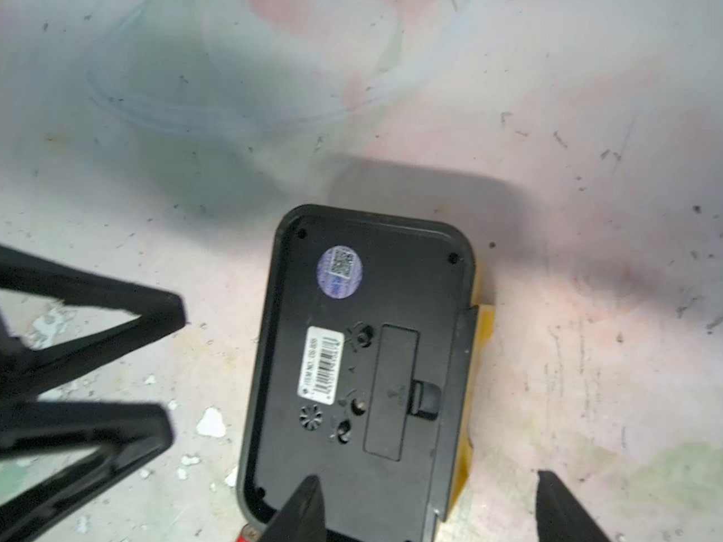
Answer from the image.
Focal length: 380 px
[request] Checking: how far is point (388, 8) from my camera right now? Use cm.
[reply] I'd say 22.3 centimeters.
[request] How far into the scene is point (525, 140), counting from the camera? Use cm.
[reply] I'd estimate 18.8 centimeters.
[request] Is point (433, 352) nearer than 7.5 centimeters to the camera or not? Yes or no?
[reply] no
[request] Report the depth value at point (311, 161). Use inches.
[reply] The camera is 9.3 inches from point (311, 161).
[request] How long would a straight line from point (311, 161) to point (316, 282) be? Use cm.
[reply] Around 8.3 centimeters.
